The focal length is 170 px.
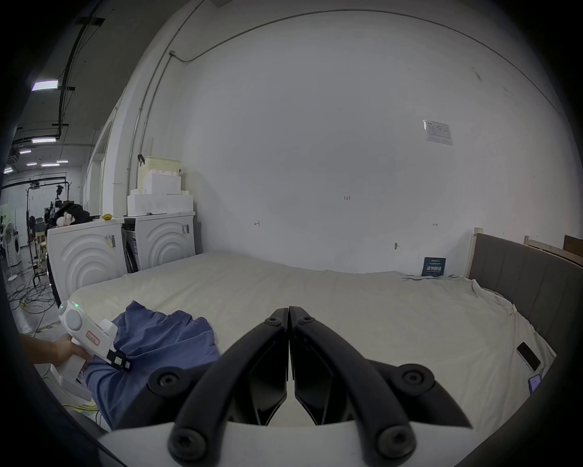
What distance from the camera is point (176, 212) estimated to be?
116.9 centimetres

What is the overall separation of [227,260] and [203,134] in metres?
1.252

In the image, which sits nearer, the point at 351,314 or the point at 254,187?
the point at 351,314

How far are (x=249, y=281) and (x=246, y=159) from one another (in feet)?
3.041

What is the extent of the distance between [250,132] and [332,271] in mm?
1193

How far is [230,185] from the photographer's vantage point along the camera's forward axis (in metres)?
1.318

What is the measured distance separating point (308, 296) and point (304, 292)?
41mm

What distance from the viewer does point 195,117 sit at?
1.394 meters

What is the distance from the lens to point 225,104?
48.99 inches

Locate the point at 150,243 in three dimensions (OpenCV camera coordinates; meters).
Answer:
(-0.993, 0.064, 0.948)

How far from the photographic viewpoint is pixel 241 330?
0.469 meters

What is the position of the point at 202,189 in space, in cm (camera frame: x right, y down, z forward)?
(-83.6, -41.1, 144.0)

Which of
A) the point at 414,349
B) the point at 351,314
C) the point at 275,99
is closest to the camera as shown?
the point at 414,349

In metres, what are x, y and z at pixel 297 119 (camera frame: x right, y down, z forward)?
(0.040, -0.814, 1.060)

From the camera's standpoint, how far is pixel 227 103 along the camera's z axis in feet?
4.053

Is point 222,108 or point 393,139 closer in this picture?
point 393,139

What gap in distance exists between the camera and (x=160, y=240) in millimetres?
1029

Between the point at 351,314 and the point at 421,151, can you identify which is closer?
the point at 351,314

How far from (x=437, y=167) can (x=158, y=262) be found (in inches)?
80.16

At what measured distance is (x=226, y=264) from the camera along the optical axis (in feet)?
3.533

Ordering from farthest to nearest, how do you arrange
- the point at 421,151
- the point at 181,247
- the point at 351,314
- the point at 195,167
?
the point at 195,167 → the point at 181,247 → the point at 421,151 → the point at 351,314

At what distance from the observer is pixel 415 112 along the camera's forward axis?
2.542 feet

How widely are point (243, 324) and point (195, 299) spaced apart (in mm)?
261
